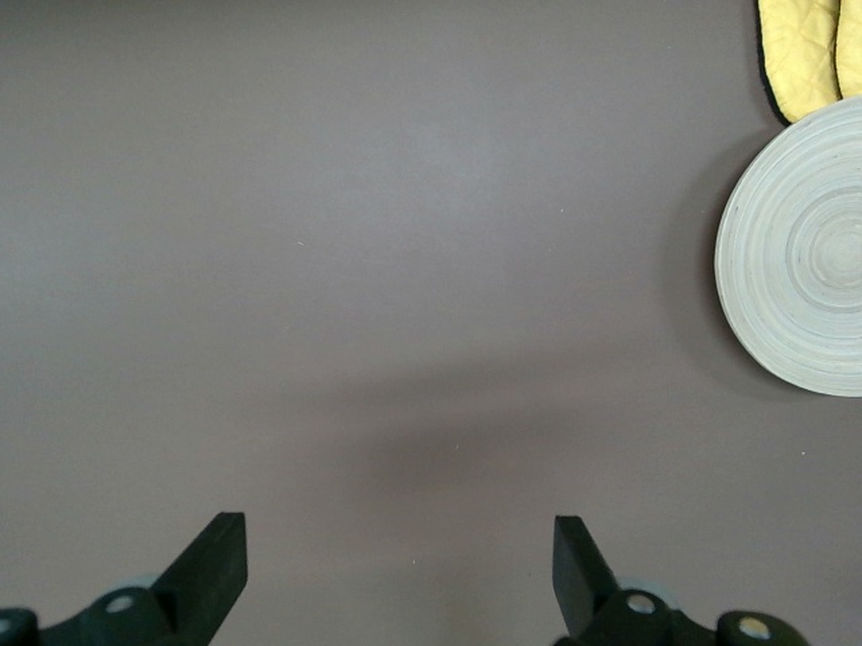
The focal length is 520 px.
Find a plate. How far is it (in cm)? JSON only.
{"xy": [788, 248], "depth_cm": 52.6}
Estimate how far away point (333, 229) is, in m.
0.549
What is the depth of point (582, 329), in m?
0.559
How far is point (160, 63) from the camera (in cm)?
53.0
